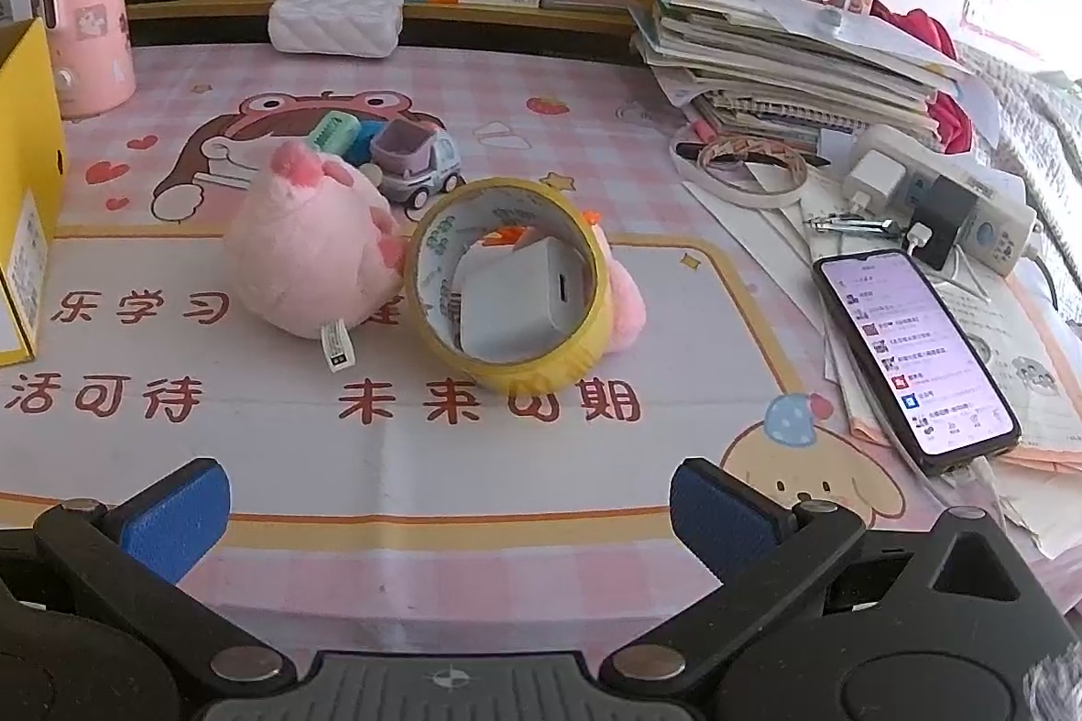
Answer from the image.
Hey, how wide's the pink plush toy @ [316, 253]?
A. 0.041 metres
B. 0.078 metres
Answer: B
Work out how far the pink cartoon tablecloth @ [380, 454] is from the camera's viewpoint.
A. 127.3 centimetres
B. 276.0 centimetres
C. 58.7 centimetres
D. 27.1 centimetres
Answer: D
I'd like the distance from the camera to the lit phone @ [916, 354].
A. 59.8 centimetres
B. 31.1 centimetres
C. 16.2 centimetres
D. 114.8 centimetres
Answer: B
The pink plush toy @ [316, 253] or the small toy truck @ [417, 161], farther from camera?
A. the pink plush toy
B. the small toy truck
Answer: B
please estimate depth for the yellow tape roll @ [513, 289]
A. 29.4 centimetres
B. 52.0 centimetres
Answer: A
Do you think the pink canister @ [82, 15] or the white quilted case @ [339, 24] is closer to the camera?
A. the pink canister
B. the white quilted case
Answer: A
